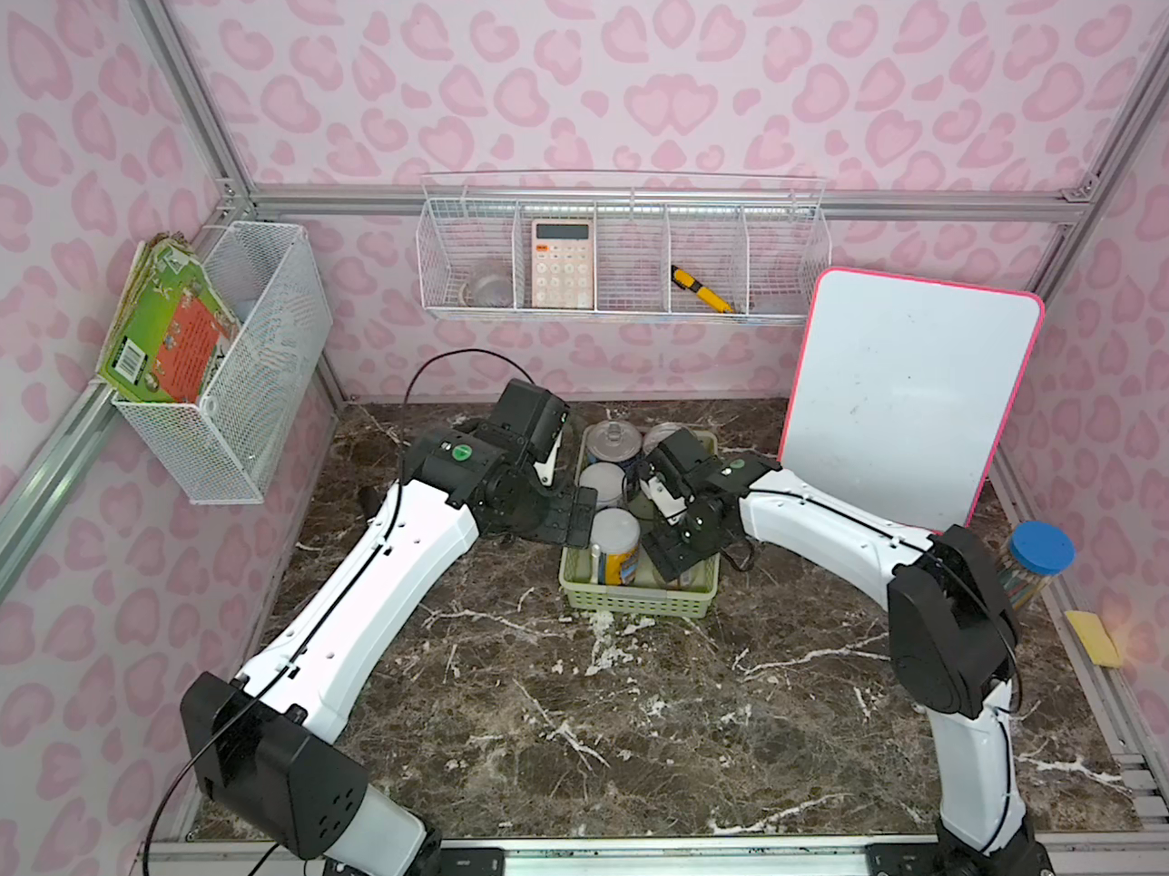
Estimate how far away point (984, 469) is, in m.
0.935
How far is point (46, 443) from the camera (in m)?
0.653
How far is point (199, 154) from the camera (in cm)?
88.6
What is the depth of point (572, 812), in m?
0.801
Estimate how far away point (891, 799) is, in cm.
80.8
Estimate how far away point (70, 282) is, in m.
0.692
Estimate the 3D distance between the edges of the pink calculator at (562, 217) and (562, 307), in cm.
12.7
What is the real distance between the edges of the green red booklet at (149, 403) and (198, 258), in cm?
17.5
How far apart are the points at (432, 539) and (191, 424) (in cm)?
39.8
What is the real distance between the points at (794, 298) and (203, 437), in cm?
79.4
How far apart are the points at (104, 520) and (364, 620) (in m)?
0.489
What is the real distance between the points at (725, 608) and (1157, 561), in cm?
56.8
